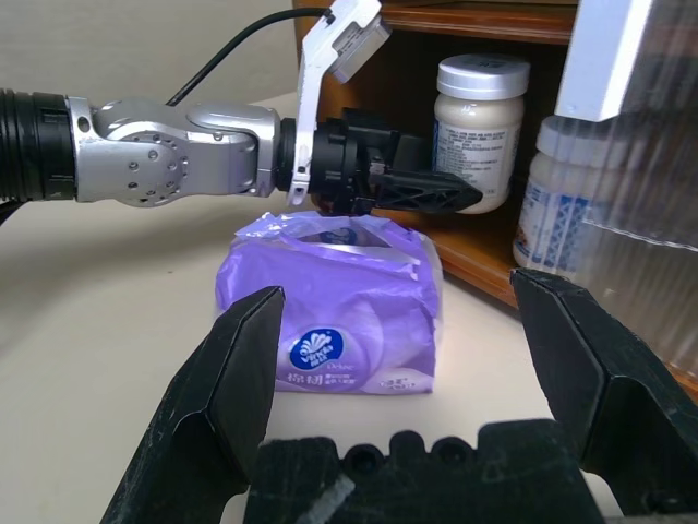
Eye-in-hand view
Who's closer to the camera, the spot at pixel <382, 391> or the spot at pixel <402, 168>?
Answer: the spot at pixel <382, 391>
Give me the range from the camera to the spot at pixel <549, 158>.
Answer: 21.5 cm
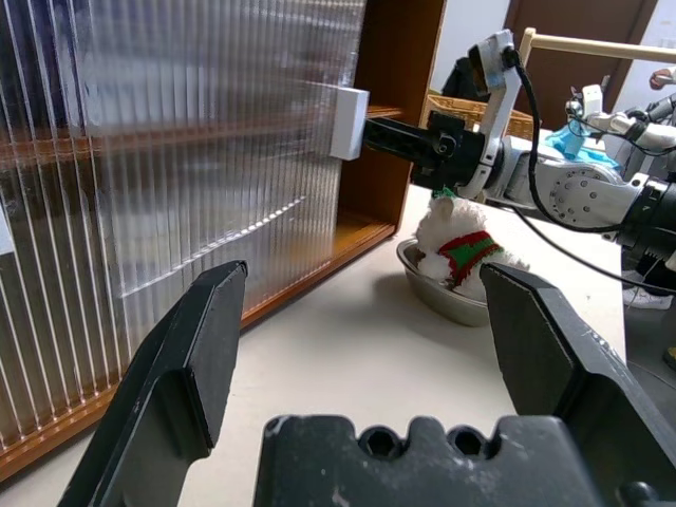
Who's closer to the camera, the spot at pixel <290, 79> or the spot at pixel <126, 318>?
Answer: the spot at pixel <126, 318>
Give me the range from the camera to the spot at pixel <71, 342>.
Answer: 21.5 cm
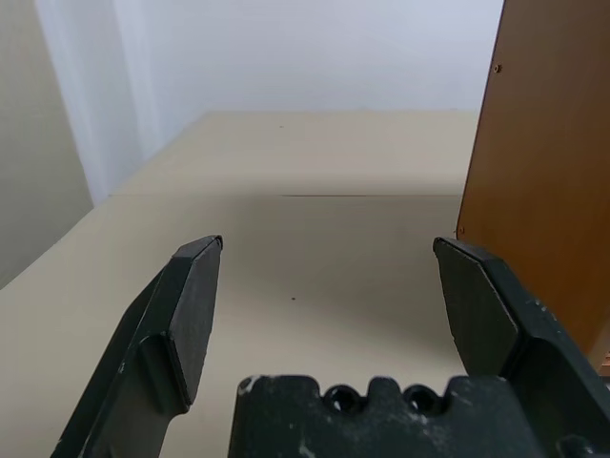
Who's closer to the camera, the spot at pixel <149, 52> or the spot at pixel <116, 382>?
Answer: the spot at pixel <116, 382>
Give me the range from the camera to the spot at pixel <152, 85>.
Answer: 76.9 cm
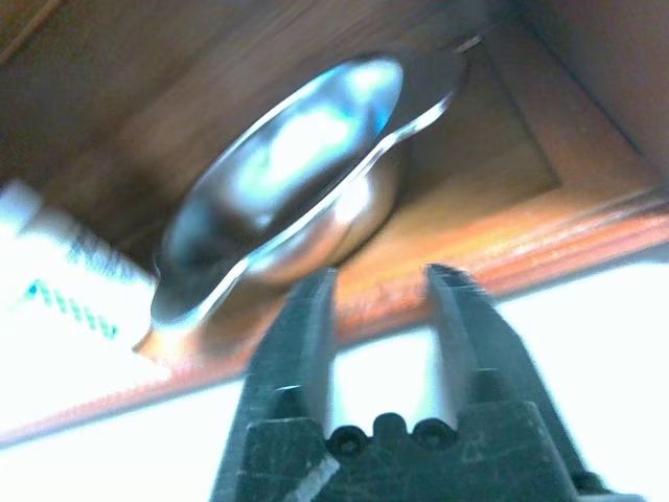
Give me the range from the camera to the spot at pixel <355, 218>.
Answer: 13.5 cm
